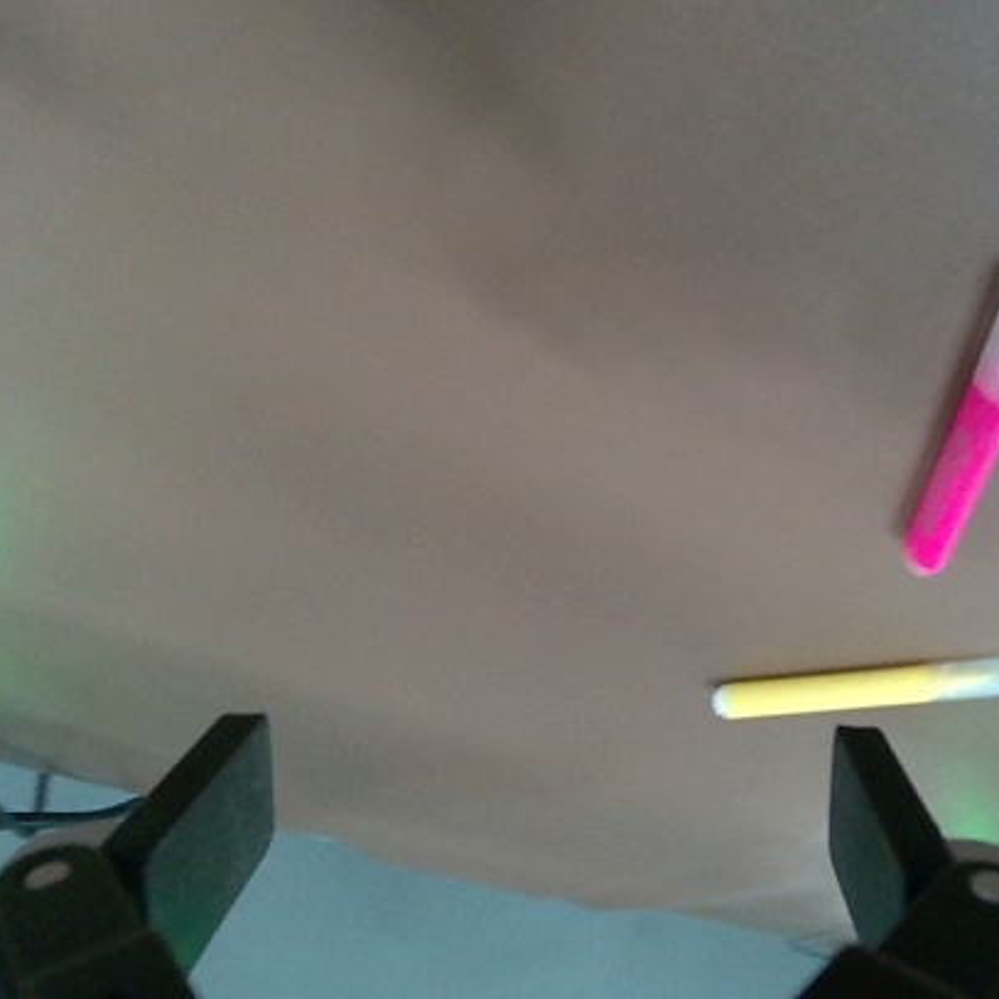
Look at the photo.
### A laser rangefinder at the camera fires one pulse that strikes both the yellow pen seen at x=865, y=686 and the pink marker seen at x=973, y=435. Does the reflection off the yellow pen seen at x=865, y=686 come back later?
yes

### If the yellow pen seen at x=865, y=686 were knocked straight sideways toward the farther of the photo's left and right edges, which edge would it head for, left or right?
left

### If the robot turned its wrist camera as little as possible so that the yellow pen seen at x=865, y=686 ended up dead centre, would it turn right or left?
right

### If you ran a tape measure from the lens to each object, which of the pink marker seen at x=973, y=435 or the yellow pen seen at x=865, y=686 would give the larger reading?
the yellow pen

